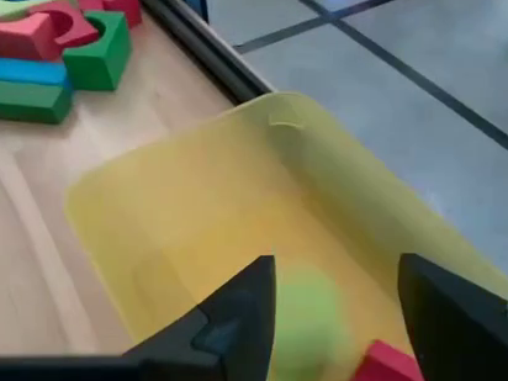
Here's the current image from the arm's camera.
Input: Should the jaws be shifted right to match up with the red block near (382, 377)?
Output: yep
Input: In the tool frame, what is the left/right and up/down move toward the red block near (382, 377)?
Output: right by 3 centimetres; down by 7 centimetres
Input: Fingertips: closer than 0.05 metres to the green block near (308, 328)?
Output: nope
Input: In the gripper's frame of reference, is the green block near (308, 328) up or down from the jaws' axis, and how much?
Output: down by 7 centimetres
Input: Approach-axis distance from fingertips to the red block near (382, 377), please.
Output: 3 centimetres
